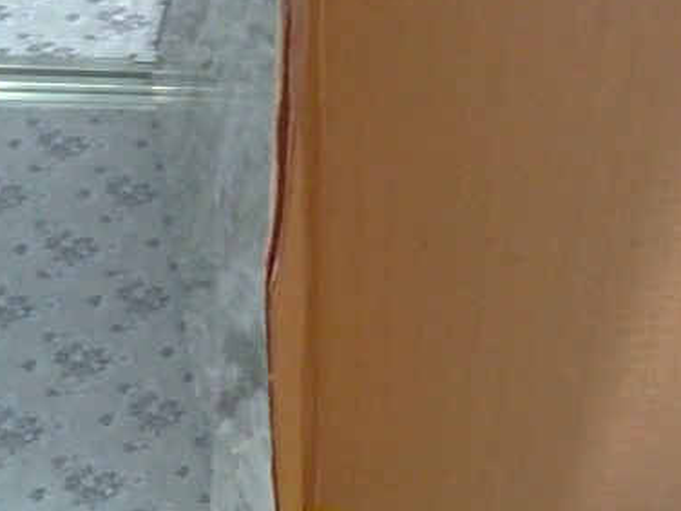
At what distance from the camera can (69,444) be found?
61.8cm

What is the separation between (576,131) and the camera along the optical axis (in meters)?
0.101

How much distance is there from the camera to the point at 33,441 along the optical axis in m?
0.607

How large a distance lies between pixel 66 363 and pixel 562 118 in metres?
0.625

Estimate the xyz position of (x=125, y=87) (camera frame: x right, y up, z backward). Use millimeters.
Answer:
(-231, 180, -752)

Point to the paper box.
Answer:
(555, 301)

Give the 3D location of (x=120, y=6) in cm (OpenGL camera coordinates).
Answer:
(-21.1, 23.9, -67.0)

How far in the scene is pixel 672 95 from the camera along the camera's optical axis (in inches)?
3.99

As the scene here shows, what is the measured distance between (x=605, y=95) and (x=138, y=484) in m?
0.617

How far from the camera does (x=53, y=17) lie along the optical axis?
2.177 feet

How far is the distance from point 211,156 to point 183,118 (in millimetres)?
95

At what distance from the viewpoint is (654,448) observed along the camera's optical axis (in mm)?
107

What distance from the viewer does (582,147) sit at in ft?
0.334

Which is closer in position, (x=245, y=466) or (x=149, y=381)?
(x=245, y=466)

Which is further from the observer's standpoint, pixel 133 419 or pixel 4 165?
pixel 4 165

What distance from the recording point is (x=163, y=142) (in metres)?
0.693

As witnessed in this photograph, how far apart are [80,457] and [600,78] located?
61.9 cm

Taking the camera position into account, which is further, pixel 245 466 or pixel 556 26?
pixel 245 466
